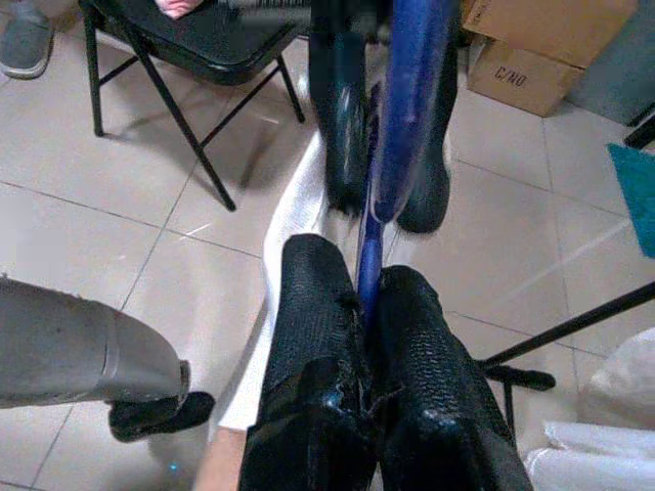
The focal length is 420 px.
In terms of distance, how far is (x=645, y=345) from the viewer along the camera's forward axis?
464 millimetres

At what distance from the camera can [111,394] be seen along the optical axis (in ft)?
1.349

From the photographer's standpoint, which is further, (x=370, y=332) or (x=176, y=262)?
(x=176, y=262)

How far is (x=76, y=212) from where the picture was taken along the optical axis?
38.27 inches

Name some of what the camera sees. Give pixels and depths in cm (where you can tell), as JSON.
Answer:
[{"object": "hanger", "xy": [404, 103]}, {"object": "black folding chair", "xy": [195, 40], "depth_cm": 80.3}]

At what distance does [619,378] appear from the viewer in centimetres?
44.6

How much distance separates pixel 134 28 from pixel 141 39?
0.88 inches

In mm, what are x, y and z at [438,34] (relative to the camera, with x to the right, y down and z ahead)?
(15, -29, 57)

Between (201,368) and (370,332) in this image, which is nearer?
(370,332)

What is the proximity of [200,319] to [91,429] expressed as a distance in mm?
281

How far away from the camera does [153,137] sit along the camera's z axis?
112.6 centimetres

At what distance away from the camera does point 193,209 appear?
1033mm

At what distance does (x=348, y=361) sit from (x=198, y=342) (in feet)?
2.896

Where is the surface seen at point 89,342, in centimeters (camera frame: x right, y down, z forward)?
(-21.4, 8.9, 36.2)

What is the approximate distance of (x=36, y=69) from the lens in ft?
3.683

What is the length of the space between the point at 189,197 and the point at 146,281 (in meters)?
0.247

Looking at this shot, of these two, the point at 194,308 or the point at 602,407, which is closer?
the point at 602,407

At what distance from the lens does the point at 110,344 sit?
38.7 centimetres
